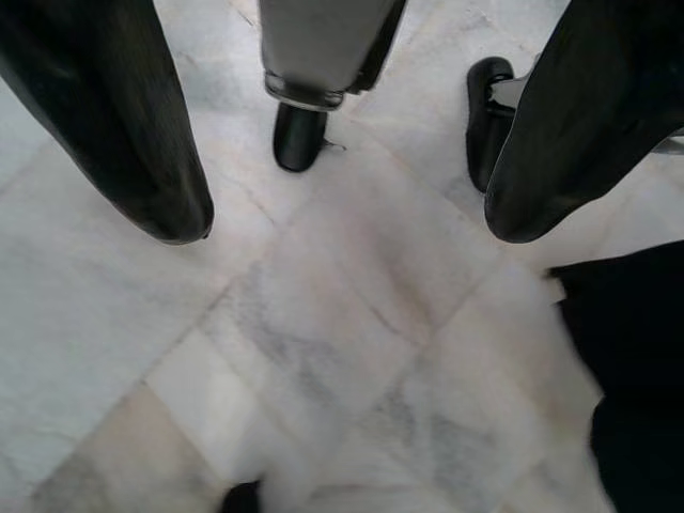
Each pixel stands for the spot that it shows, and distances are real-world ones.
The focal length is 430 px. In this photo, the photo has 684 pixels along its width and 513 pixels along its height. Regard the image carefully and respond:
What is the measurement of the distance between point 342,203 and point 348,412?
0.314 m

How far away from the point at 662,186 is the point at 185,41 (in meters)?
0.753

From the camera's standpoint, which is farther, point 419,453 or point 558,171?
point 419,453

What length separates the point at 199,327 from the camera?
617 mm

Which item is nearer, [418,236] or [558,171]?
[558,171]

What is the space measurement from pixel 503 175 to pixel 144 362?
0.637 meters

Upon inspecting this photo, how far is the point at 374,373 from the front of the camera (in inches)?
25.09

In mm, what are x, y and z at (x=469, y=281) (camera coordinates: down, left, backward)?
(23, -196, -639)

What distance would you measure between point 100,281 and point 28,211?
5.54 inches

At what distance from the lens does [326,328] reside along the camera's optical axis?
0.630 metres

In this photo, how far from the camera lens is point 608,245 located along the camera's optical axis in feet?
2.124

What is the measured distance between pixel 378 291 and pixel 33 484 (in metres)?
0.583

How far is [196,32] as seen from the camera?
0.591m

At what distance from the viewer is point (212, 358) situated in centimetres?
62.1

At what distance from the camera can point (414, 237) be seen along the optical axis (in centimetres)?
62.9

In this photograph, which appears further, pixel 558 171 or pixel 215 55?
pixel 215 55

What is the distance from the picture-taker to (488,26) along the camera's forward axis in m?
0.615

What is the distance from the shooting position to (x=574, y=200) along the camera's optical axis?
7.8 cm

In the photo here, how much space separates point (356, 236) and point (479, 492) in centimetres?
44.5

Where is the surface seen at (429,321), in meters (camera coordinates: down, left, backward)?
(0.083, -0.134, -0.638)

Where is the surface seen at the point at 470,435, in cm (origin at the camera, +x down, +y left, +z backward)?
(26.3, -20.2, -65.1)
